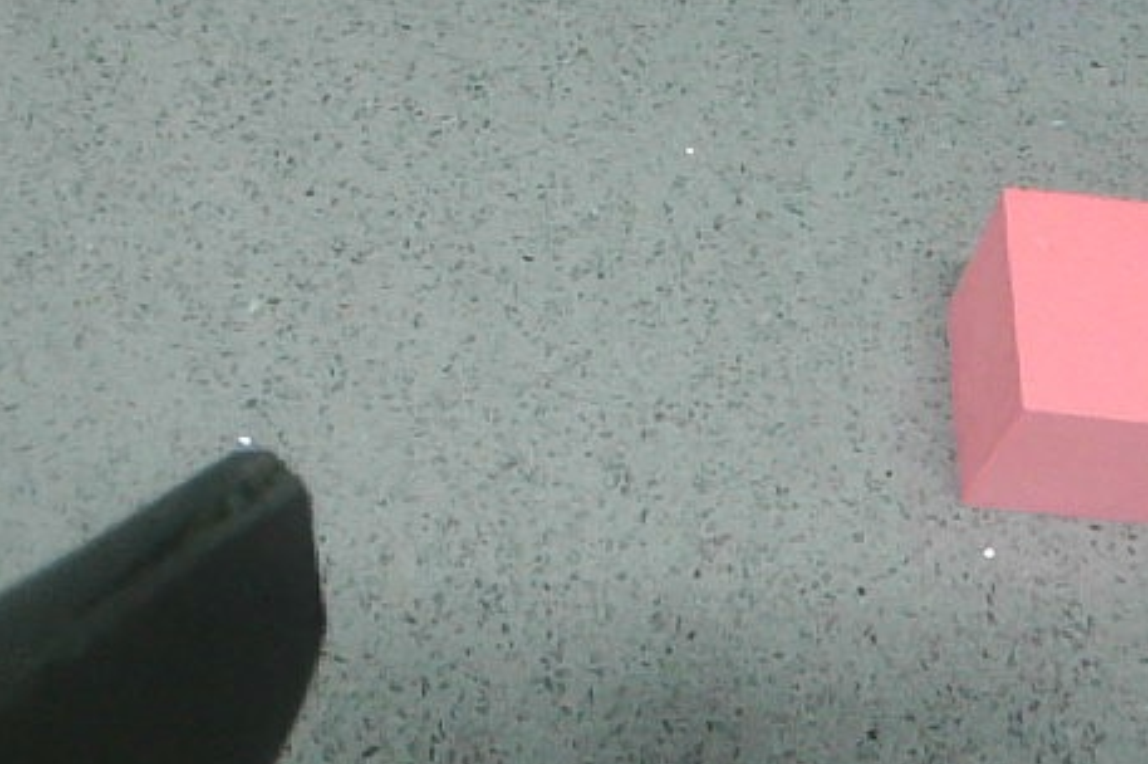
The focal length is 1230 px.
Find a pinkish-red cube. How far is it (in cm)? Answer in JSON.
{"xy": [1111, 345], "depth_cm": 28.3}
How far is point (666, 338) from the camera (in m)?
0.34
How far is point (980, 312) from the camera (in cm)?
31.5
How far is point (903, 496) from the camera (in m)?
0.32
